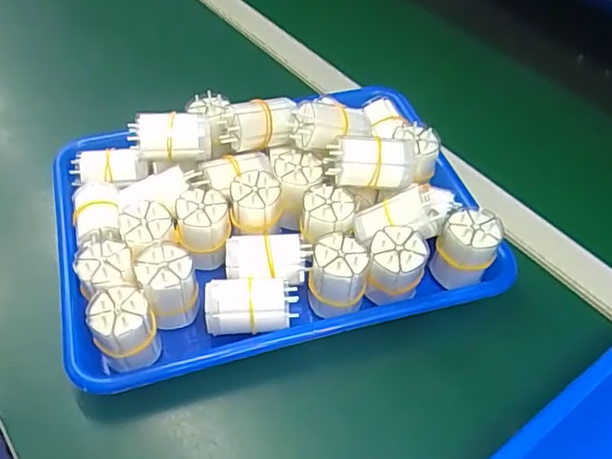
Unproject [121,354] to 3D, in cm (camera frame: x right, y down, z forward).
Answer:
(-12.0, 8.1, 36.3)

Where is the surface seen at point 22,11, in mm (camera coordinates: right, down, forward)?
(-457, -352, 891)

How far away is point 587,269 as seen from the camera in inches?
18.61

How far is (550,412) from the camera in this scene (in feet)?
1.200

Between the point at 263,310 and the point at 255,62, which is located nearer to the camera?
the point at 263,310

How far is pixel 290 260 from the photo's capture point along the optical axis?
0.420m

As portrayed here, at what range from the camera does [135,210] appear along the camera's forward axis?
0.403 meters

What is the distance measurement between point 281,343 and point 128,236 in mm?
131

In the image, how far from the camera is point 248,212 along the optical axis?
42.2 cm

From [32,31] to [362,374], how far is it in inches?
32.00

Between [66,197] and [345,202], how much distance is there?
23.6 cm

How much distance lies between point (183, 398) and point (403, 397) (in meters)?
0.153

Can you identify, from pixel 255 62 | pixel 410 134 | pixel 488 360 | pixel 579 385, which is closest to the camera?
pixel 579 385

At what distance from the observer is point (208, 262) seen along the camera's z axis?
442 millimetres

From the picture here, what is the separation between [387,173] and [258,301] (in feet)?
0.450

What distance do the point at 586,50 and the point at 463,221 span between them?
51.8 cm

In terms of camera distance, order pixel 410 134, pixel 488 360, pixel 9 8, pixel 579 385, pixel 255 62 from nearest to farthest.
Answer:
1. pixel 579 385
2. pixel 488 360
3. pixel 410 134
4. pixel 255 62
5. pixel 9 8

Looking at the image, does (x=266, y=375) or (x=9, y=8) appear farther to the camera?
(x=9, y=8)

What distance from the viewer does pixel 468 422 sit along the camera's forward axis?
39.2 cm

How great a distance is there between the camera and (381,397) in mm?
400

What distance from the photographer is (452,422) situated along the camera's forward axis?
0.391 m

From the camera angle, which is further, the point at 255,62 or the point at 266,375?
the point at 255,62

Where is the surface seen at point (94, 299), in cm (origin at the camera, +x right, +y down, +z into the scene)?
(-13.7, 4.5, 36.0)
